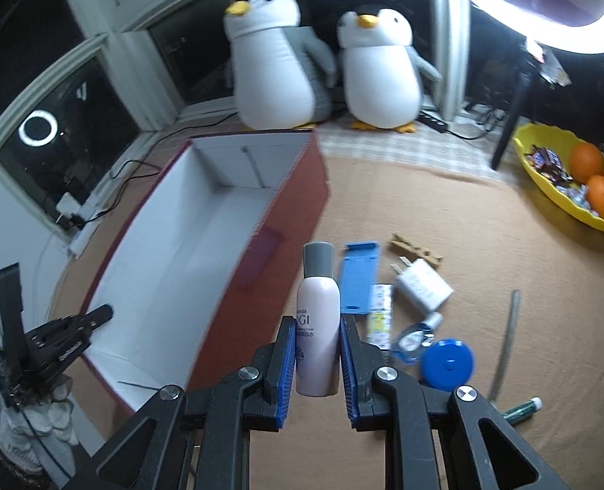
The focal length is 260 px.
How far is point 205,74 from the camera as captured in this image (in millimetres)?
529

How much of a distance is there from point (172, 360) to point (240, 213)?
0.698 ft

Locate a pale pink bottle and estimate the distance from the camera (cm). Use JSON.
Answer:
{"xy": [318, 322], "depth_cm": 10.6}

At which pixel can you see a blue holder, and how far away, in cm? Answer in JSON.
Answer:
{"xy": [358, 278], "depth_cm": 25.6}

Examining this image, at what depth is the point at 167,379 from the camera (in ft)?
0.808

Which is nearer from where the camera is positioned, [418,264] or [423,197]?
[418,264]

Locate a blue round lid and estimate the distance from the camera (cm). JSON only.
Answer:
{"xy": [447, 362], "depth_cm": 18.5}

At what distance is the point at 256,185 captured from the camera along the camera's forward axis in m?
0.367

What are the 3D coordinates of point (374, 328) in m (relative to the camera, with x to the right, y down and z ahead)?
(0.066, 0.076, 0.224)

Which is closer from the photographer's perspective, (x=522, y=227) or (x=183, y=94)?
(x=522, y=227)

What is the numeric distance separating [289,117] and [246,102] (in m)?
0.083

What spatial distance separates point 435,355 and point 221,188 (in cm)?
36.6

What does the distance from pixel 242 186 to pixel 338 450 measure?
0.358 m

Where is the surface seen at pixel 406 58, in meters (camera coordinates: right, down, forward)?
(0.143, -0.269, 0.281)

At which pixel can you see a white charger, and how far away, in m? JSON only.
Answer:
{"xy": [423, 290], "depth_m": 0.218}

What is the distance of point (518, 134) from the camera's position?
0.262 m

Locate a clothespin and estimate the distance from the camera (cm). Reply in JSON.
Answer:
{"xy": [415, 250], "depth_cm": 25.4}

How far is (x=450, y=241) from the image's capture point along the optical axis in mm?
260

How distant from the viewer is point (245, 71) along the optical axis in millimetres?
354

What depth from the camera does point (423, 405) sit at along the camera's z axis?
0.186 ft

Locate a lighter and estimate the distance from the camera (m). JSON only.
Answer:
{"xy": [380, 313], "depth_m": 0.230}

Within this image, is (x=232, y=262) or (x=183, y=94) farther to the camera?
(x=183, y=94)

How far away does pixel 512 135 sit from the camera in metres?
0.258
